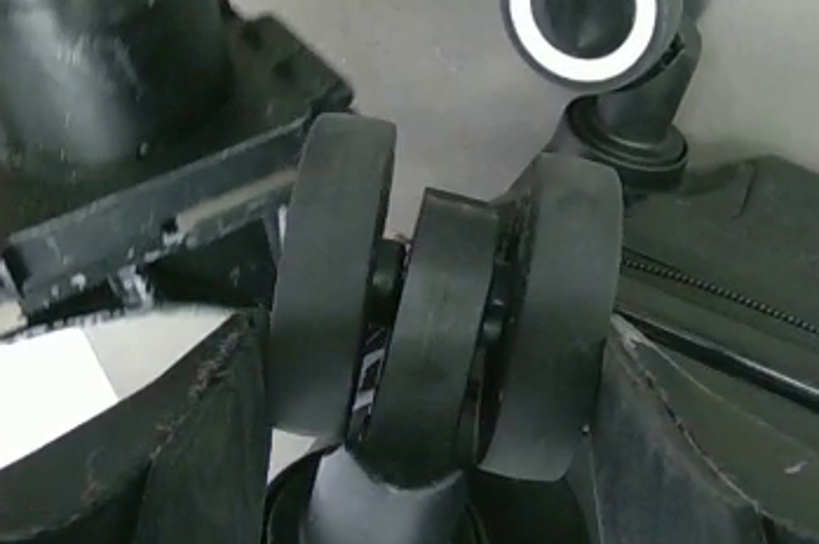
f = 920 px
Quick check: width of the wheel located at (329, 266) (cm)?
1.3 cm
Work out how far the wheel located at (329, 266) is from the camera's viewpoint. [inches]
5.3 in
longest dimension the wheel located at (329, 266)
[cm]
5.0 cm
